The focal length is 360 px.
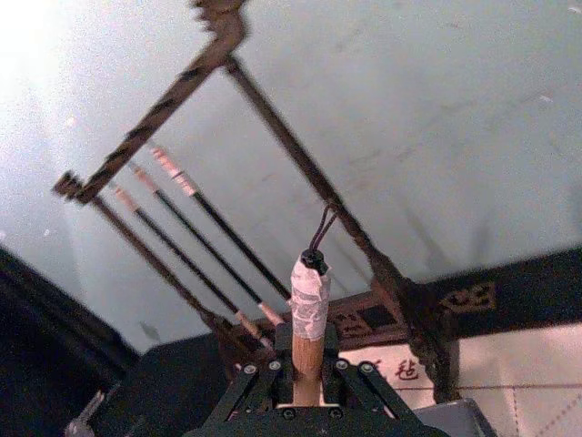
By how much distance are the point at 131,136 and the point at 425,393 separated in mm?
353

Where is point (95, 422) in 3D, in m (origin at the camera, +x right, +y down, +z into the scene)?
(-0.245, 0.259, 0.450)

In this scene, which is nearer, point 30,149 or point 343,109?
point 343,109

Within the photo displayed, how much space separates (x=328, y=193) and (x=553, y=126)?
0.669 feet

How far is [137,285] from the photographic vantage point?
0.763 m

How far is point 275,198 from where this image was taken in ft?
1.524

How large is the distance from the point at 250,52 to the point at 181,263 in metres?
0.412

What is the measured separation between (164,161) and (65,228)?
555 millimetres

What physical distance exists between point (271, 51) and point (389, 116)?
0.131 meters

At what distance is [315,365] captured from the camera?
141 millimetres

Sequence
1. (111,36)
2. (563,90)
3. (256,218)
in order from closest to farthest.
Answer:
(563,90) → (111,36) → (256,218)

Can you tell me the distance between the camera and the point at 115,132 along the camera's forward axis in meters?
0.496

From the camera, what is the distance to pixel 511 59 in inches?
11.07

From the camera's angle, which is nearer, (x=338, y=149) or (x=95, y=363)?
(x=338, y=149)

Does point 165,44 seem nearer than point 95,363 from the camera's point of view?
Yes

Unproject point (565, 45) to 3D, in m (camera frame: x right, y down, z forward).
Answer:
(0.206, -0.129, 0.265)

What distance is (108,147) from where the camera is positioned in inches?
20.51

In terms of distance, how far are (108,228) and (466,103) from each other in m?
0.612

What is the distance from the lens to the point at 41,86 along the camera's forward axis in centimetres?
49.4

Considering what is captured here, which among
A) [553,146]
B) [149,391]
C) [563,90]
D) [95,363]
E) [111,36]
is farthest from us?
[95,363]

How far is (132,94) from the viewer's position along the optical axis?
44.4cm

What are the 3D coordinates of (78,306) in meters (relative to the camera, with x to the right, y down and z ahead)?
(-0.557, 0.232, 0.940)

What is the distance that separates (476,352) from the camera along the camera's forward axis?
0.331 meters
